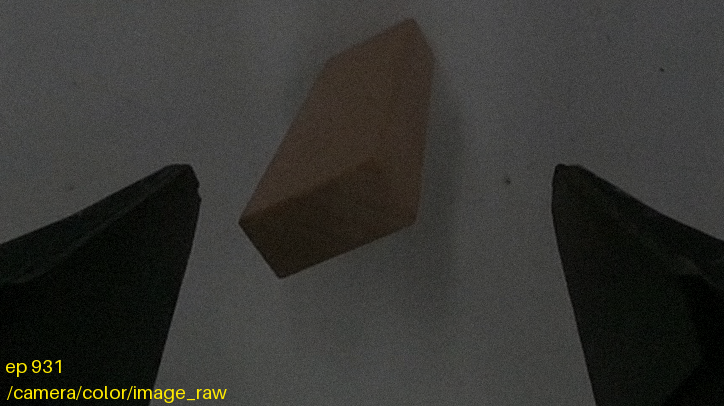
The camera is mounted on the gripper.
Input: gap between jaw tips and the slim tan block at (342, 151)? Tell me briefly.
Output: Something like 26 mm.
